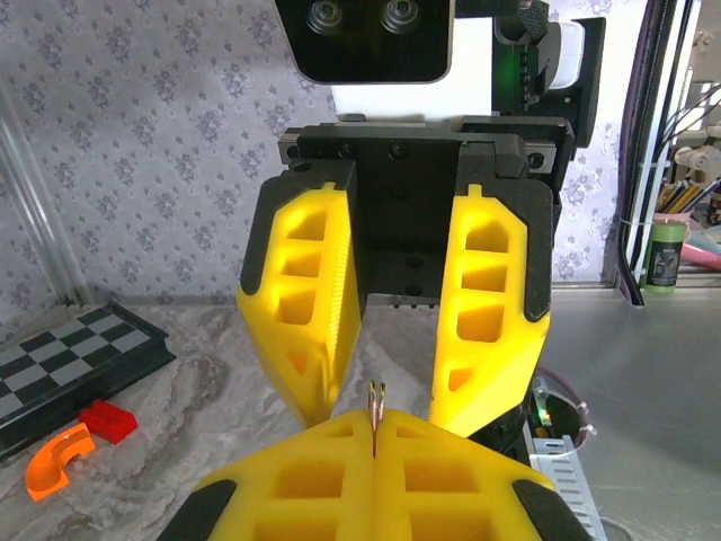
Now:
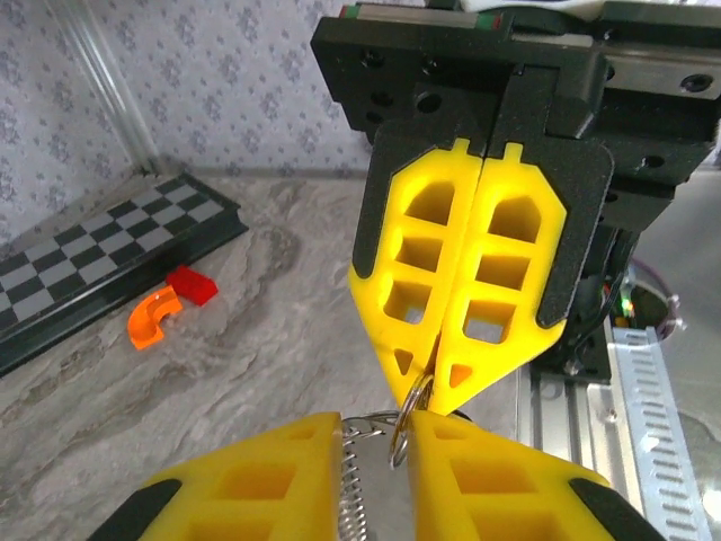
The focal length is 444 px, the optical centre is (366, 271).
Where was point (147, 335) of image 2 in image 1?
[48, 483]
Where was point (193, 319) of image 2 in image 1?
[105, 459]
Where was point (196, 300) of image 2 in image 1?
[112, 437]
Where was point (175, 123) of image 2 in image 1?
[106, 254]
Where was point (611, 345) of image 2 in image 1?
[533, 456]
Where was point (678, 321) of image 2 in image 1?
[589, 427]
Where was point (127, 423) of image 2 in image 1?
out of view
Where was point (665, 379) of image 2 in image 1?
[585, 486]
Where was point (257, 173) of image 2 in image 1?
[188, 300]
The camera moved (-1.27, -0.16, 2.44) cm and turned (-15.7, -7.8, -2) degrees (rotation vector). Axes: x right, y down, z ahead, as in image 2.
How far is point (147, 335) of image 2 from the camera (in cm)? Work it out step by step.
Match in image 1: (48, 483)
Lens distortion: small
Corrected for the turn = (48, 483) rotated by (15.7, 7.8, 2) degrees = (148, 329)
Parallax in y = 329 - 335 = -6 px, too small to triangulate
Estimated depth ≈ 51.0 cm
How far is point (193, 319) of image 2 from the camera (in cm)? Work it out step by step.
Match in image 1: (105, 459)
Lens distortion: small
Corrected for the turn = (105, 459) rotated by (15.7, 7.8, 2) degrees = (191, 313)
Parallax in y = 313 - 319 = -6 px, too small to triangulate
Estimated depth ≈ 53.0 cm
